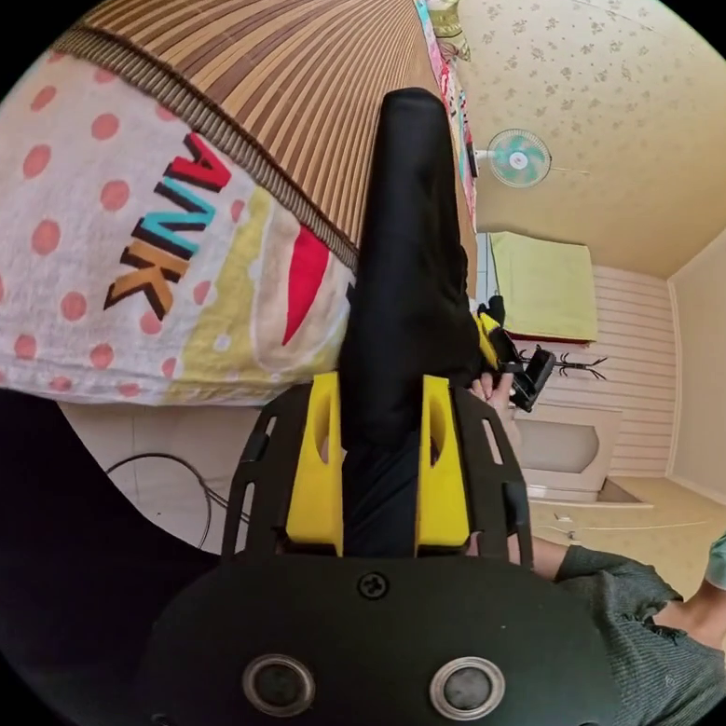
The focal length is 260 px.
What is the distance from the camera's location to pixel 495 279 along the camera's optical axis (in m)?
2.27

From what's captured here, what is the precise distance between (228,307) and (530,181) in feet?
6.51

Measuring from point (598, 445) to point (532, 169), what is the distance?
255.8 centimetres

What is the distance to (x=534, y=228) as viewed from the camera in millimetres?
2114

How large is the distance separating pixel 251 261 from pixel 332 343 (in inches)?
3.24

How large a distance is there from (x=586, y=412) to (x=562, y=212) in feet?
6.41

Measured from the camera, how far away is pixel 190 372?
0.362 feet

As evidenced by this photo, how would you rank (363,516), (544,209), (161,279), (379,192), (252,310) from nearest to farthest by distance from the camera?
(161,279), (252,310), (379,192), (363,516), (544,209)

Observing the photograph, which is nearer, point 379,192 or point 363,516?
point 379,192

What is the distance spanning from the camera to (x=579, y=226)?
181.6 cm

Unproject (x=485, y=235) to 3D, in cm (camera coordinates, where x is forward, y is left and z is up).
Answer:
(234.0, -121.2, 132.2)

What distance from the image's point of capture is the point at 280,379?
16.4 centimetres

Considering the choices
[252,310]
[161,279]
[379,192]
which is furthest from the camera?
[379,192]

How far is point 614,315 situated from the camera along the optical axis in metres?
2.01

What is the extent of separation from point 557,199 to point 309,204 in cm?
265.4

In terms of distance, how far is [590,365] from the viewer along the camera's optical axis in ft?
6.74

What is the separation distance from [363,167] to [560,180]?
7.928ft

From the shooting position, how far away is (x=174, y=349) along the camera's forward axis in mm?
99

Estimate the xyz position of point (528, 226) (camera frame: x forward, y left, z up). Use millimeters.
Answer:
(2100, -1605, 1396)

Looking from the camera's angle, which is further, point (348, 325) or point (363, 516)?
point (363, 516)

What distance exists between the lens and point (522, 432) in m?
2.27

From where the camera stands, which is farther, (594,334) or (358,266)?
(594,334)

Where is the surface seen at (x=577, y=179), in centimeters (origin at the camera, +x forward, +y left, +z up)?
(134.8, -164.3, 151.2)
